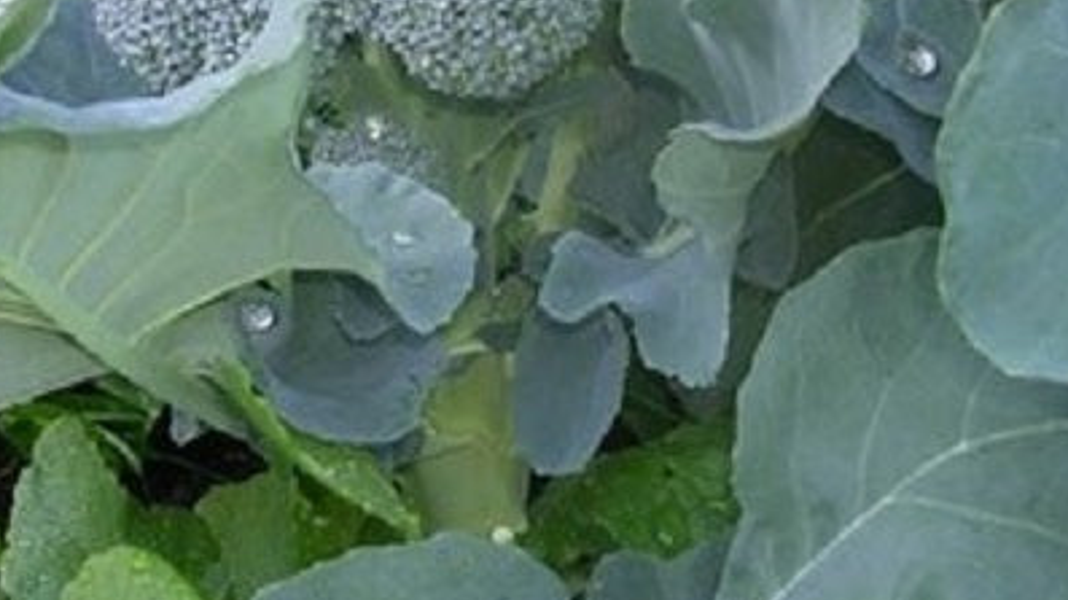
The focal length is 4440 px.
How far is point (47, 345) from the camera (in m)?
1.115
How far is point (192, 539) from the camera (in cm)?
117.8
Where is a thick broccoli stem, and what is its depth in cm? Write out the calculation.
Position in the image: (472, 456)
Opposite edges: (466, 531), (477, 356)
Size in the image = √((477 - 466)² + (531 - 356)²) = 175 px
Physical size ≈ 4.8 cm
Distance = focal length · physical size / size in the image = 4440 · 4.8 / 175 = 121.8 cm
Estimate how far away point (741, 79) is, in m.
1.106
